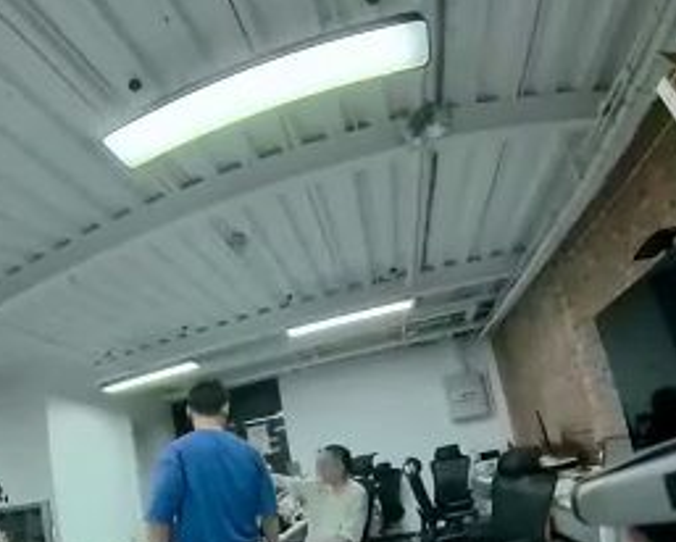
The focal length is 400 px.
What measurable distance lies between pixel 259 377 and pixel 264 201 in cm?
273.0

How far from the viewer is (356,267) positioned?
366.5cm

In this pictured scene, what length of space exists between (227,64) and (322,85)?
0.543 metres

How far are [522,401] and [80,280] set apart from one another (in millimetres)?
4512

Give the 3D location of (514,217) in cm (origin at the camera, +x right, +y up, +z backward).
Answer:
(145.1, 49.9, -339.6)

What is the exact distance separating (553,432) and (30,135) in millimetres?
4427

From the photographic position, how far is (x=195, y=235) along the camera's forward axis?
2.733 meters

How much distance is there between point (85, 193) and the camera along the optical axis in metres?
2.097

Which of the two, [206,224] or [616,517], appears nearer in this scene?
[616,517]

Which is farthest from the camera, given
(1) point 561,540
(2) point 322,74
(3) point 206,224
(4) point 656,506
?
(1) point 561,540

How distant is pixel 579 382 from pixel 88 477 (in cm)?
487.1

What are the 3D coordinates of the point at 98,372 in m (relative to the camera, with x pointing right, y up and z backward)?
(-2.776, -1.021, -4.049)

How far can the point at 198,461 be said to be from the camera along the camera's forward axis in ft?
4.345

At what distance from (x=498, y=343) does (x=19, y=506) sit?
5.791m

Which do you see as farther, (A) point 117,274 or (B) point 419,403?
(B) point 419,403

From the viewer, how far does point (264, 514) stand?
1440mm

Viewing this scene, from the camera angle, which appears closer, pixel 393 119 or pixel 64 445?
pixel 393 119

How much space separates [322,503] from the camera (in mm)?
2219

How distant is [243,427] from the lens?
4.515 metres

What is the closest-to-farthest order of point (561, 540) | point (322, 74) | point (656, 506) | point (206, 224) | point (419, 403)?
point (656, 506)
point (322, 74)
point (206, 224)
point (561, 540)
point (419, 403)

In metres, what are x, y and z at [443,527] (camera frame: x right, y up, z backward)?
(0.892, -1.923, -2.638)

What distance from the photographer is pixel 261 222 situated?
281.2 centimetres

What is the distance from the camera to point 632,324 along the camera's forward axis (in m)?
1.596
